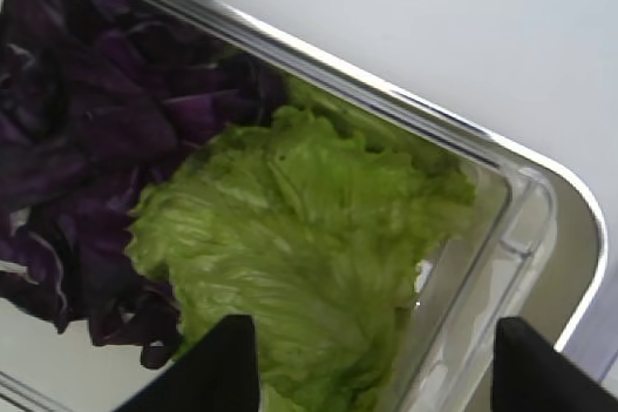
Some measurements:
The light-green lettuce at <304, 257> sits 5.6 cm from the gripper's fingertips.
